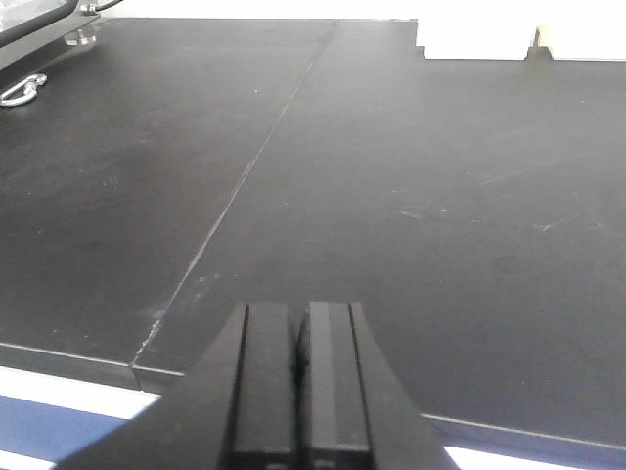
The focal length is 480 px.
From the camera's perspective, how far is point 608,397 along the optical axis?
24.2cm

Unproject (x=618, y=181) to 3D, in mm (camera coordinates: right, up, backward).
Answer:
(257, 26, -395)

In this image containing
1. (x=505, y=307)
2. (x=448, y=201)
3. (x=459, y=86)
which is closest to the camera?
(x=505, y=307)

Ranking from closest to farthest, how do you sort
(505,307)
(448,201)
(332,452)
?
1. (332,452)
2. (505,307)
3. (448,201)

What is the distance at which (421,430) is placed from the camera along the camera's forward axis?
0.073 m

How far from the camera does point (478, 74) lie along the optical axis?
0.605 m

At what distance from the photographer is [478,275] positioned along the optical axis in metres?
0.318

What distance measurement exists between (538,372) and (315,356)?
0.213m

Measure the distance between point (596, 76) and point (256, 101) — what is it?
15.92 inches

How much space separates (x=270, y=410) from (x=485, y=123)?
47.5cm

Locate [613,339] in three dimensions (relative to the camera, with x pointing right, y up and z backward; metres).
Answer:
(0.174, -0.070, -0.271)

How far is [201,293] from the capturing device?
324 millimetres

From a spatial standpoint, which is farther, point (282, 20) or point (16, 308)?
point (282, 20)

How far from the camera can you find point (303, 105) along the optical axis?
0.572m

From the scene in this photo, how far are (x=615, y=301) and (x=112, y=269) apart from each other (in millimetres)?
331

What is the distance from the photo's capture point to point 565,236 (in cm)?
34.4

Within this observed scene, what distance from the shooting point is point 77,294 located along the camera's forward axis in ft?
1.091

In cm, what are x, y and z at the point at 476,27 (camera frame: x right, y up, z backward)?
(23.0, 24.4, -63.9)

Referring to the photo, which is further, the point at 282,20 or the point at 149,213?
the point at 282,20

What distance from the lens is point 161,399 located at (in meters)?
0.079

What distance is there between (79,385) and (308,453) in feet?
0.912

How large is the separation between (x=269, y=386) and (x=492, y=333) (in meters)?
0.229
